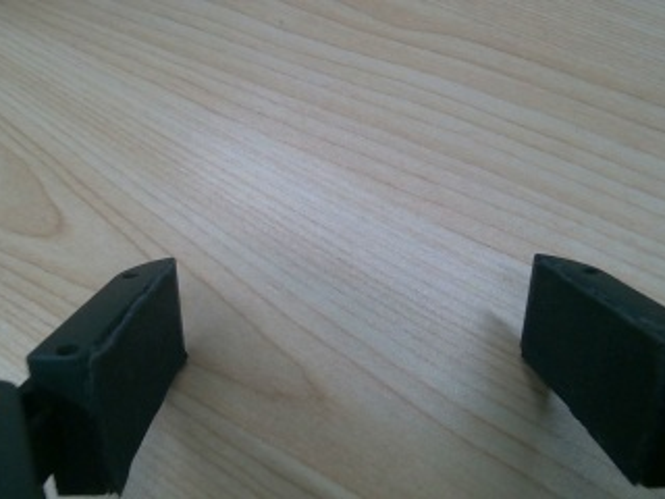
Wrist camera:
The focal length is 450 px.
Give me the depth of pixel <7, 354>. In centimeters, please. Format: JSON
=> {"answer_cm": 10.4}
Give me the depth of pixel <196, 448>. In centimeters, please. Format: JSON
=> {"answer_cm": 9.7}
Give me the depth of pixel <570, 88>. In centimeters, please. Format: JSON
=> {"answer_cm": 15.6}
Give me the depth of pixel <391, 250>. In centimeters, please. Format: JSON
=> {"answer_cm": 12.2}
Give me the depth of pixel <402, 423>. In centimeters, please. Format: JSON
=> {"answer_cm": 10.2}
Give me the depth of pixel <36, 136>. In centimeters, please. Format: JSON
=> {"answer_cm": 13.7}
